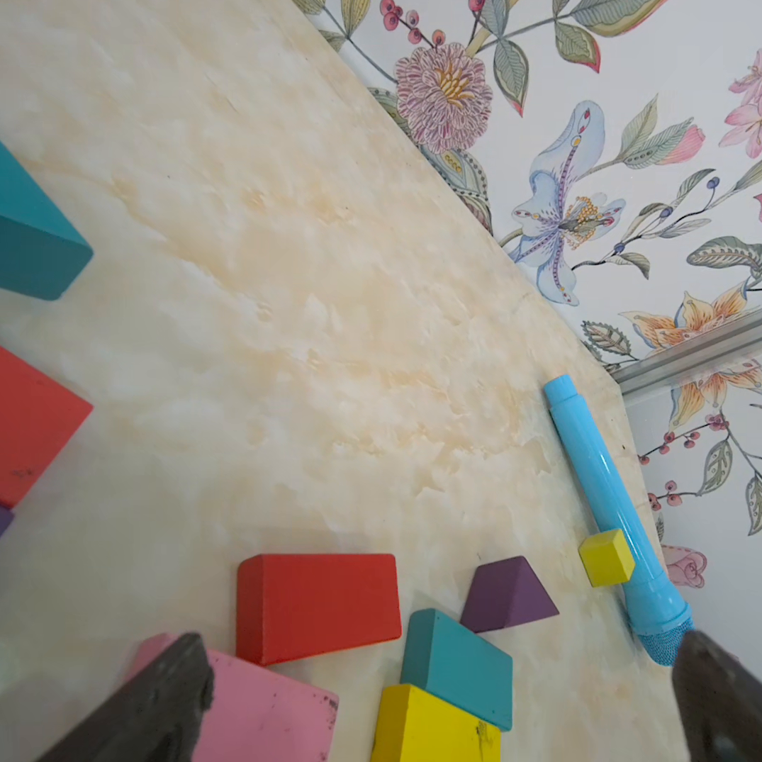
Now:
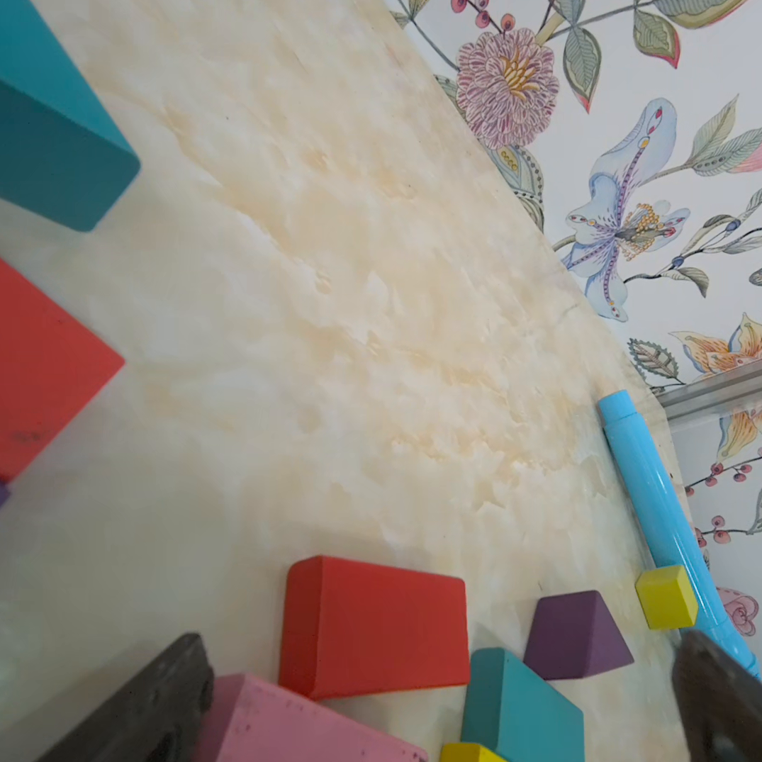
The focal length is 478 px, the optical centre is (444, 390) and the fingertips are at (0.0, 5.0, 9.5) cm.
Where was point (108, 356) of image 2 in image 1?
[79, 404]
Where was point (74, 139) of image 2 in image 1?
[40, 241]
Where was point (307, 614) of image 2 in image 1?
[255, 601]
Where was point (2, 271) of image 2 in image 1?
out of view
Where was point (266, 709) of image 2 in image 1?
[223, 677]
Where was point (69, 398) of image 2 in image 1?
[52, 441]
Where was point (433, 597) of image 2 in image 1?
[367, 574]
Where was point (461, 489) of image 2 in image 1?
[400, 478]
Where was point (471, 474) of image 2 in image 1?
[410, 465]
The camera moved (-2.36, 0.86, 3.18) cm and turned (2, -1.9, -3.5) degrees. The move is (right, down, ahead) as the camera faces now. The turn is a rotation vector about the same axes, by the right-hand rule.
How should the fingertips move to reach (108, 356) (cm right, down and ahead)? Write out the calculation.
Match in image 1: (79, 404)
Lens distortion: small
Without the rotation = (79, 404) rotated by (-2, 1.9, 3.5) degrees = (103, 399)
Disparity in y = 399 − 356 = 43 px
Pixels from centre = 399 − 390 = 9 px
Depth = (focal length × move down − pixels from centre × move ahead) ÷ disparity = (478 × 0.86 − 9 × 3.18) ÷ 43 = (411.08 − 28.62) ÷ 43 = 382.46 ÷ 43 = 8.9 cm
Right of the camera = (x − centre x) × depth ÷ focal length = (108 − 444) × 8.9 ÷ 478 = -6.3 cm
Down from the camera = (y − centre y) × depth ÷ focal length = (356 − 390) × 8.9 ÷ 478 = -0.6 cm
From the fingertips = (right, down, depth) − fingertips = (-6.3, -0.6, 8.9) − (0.0, 5.0, 9.5) = (-6.3, -5.6, -0.6) cm
Would closing now pinch that exact spot? no
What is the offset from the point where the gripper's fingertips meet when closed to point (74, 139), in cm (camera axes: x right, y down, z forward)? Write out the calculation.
Match in image 1: (40, 241)
Lens distortion: small
Without the rotation = (40, 241) rotated by (-2, 1.9, 3.5) degrees = (79, 240)
Disparity in y = 240 − 139 = 101 px
Pixels from centre = 240 − 390 = -150 px
Depth = (focal length × move down − pixels from centre × move ahead) ÷ disparity = (478 × 0.86 − (-150) × 3.18) ÷ 101 = (411.08 − (-477)) ÷ 101 = 888.08 ÷ 101 = 8.8 cm
Right of the camera ≈ -6.8 cm
Down from the camera ≈ -4.3 cm
From the fingertips = (right, down, depth) − fingertips = (-6.8, -4.3, 8.8) − (0.0, 5.0, 9.5) = (-6.8, -9.3, -0.7) cm
Would closing now pinch that exact spot? no
